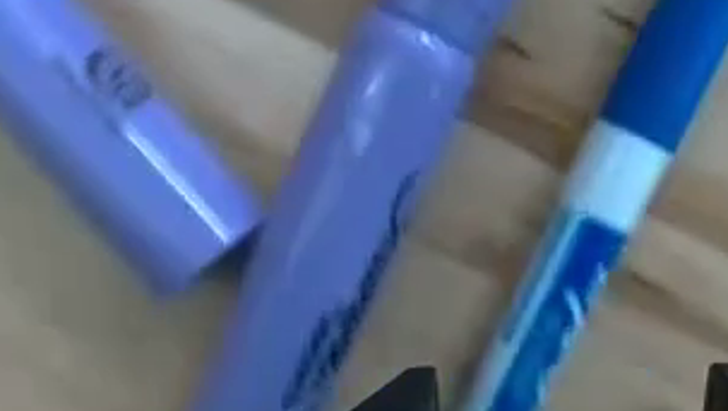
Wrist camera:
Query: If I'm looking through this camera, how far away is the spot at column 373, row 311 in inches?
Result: Roughly 4.7 inches.
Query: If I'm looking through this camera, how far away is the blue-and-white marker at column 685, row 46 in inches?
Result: Roughly 3.8 inches.
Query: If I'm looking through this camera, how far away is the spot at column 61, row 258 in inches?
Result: Roughly 5.0 inches.
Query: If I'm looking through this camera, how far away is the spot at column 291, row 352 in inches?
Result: Roughly 4.2 inches.
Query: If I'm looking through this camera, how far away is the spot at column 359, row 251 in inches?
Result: Roughly 4.1 inches.
